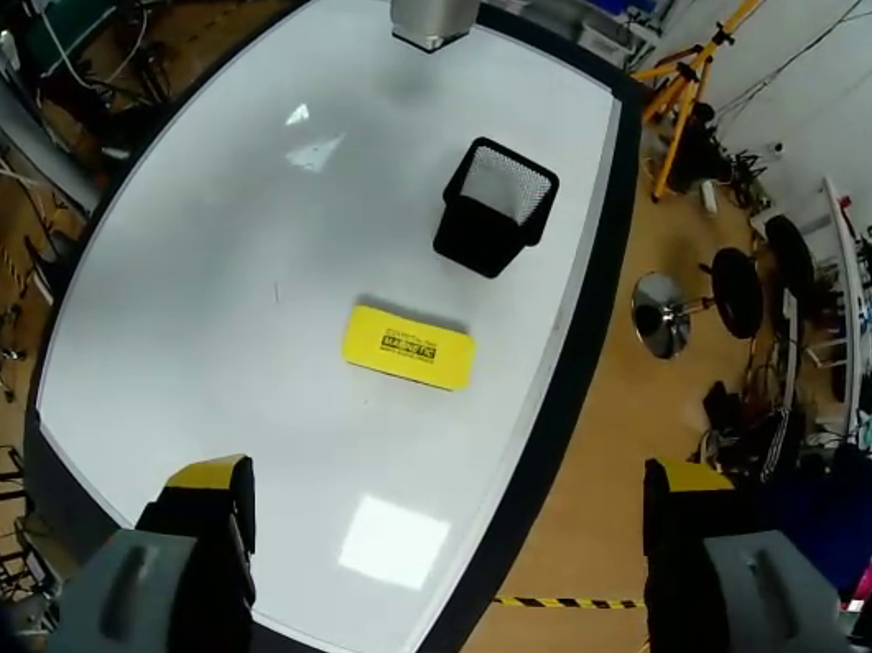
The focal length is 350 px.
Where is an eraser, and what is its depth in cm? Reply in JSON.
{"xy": [408, 346], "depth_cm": 28.5}
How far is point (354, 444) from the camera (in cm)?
28.6
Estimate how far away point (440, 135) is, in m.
0.370
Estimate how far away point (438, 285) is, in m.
0.330
